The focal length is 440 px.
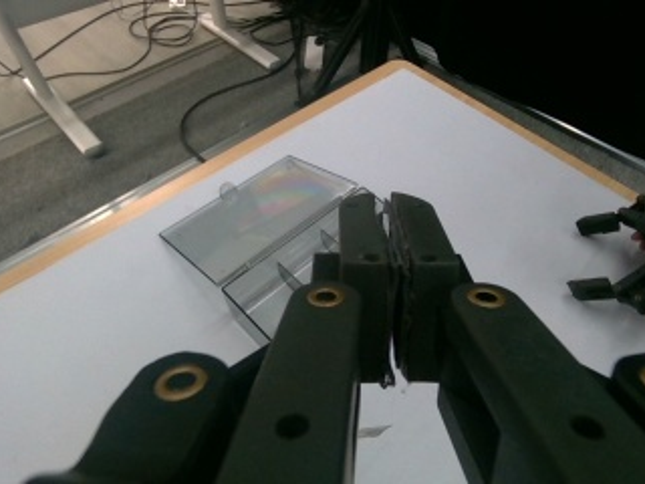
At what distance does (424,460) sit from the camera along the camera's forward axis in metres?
0.347

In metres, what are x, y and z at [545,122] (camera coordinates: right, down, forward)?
(0.794, -0.428, 1.501)

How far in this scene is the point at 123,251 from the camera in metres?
0.471

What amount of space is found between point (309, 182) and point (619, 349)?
1.189ft

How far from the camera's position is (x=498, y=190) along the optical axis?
1.719ft

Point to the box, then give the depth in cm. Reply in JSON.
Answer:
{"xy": [273, 293], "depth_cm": 43.1}

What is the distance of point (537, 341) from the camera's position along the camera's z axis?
64 millimetres

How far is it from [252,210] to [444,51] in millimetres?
1387

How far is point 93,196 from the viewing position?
137.2cm

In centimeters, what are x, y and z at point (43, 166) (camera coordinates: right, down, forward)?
(-88.4, -24.1, 144.8)

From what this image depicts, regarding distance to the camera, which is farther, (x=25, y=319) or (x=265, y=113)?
(x=265, y=113)

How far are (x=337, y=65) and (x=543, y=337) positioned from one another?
167.1cm

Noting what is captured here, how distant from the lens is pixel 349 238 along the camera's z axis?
0.315ft

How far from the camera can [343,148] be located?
1.871ft

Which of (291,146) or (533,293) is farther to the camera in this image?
(291,146)

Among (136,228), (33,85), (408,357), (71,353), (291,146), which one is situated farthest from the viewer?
(33,85)

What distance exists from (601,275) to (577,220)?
7.6 centimetres

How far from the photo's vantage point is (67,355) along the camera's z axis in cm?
40.0
